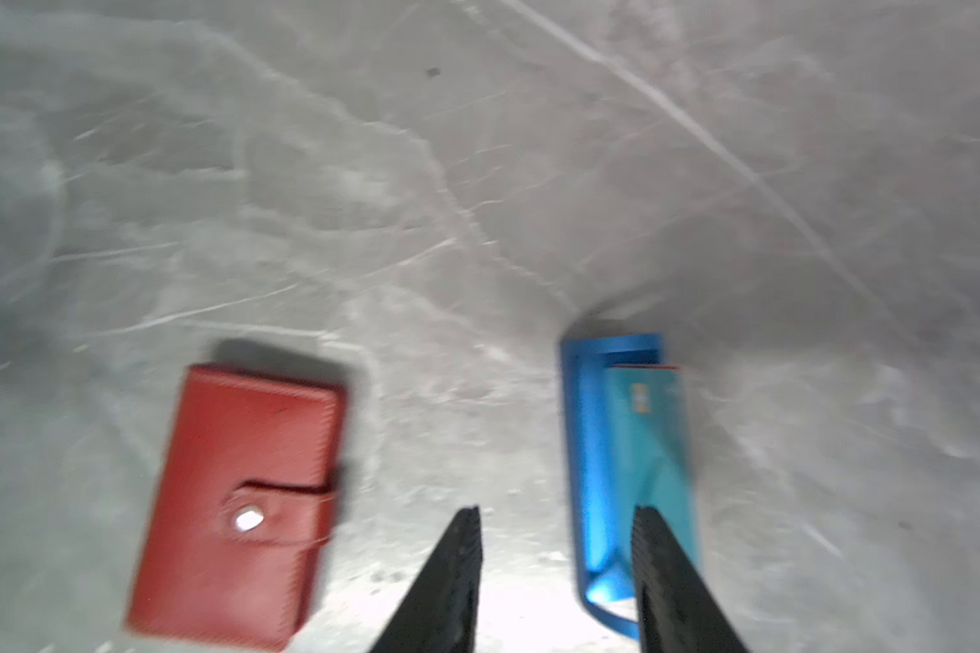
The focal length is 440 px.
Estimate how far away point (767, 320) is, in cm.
21.4
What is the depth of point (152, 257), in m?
0.224
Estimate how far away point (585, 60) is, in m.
0.231
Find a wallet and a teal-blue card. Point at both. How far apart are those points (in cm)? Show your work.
Wallet: at (241, 525), depth: about 18.9 cm
Teal-blue card: at (643, 390), depth: about 18.0 cm
Gap in the image plane: about 18.3 cm
Depth gap = 18.9 - 18.0 = 0.9 cm
Distance = sqrt(gap in the image plane^2 + depth gap^2) = sqrt(18.3^2 + 0.9^2) = 18.3 cm
